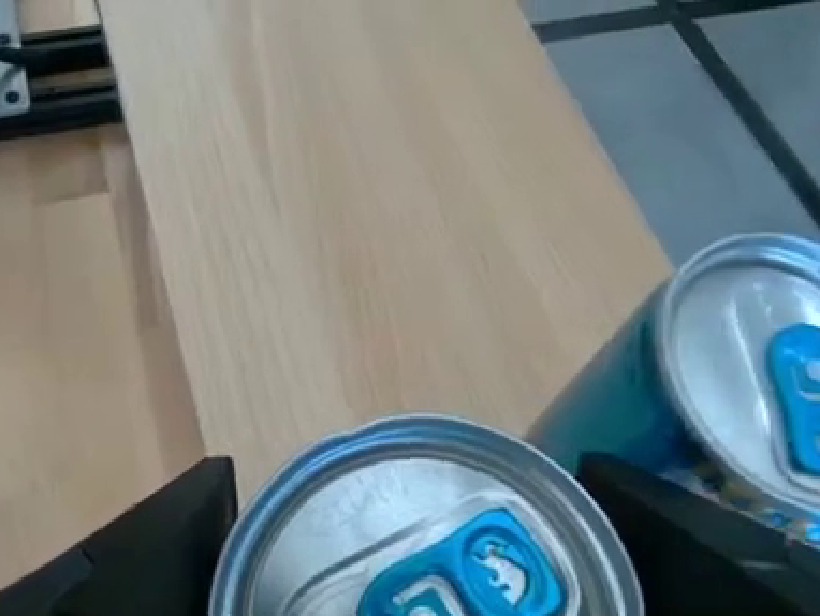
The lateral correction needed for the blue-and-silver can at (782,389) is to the right.
